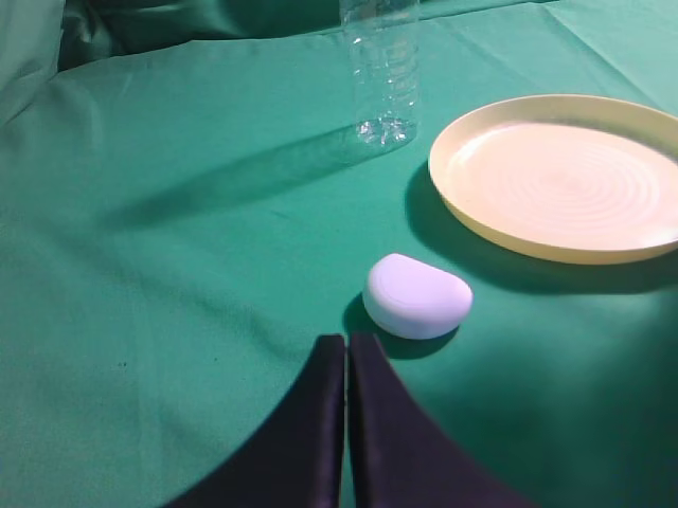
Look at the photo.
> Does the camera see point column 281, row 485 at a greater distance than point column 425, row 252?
Nope.
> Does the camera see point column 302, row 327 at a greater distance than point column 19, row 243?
Nope.
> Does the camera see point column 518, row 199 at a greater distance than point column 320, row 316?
Yep.
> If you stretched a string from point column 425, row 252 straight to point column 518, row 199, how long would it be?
79 millimetres.
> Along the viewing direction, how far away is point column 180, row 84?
598 millimetres.
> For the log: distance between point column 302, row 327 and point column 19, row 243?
263 millimetres.
